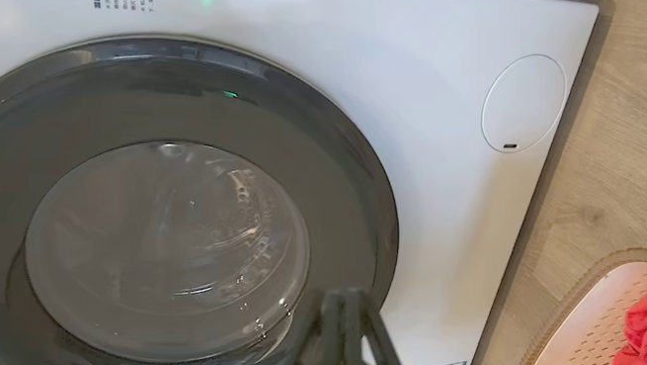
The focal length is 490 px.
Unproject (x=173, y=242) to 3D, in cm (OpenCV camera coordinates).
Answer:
(-17.1, 6.9, 55.8)

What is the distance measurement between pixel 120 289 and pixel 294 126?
0.29m

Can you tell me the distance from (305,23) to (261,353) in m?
0.41

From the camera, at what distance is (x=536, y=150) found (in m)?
0.61

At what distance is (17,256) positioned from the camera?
1.609ft

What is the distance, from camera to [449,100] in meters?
0.55

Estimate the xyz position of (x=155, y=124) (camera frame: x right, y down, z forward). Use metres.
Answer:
(-0.151, -0.052, 0.449)

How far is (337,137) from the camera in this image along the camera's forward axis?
48.9cm

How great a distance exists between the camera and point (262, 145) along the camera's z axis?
0.48 metres

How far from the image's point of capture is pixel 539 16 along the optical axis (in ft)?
1.75

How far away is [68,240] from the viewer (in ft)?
1.69

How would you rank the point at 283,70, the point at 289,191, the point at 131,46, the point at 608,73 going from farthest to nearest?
the point at 608,73 → the point at 289,191 → the point at 283,70 → the point at 131,46

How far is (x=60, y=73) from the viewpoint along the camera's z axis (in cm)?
40.7

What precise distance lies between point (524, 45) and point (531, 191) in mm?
197

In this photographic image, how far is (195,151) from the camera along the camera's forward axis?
1.663 ft

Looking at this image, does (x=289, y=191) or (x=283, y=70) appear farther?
(x=289, y=191)

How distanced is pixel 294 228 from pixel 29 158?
0.886ft

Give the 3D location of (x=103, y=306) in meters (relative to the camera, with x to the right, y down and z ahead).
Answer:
(-0.255, 0.143, 0.562)

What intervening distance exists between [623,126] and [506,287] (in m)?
0.30

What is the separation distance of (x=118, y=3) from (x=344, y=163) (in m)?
0.25

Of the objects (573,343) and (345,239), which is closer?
(573,343)

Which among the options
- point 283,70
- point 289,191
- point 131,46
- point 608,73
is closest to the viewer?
point 131,46
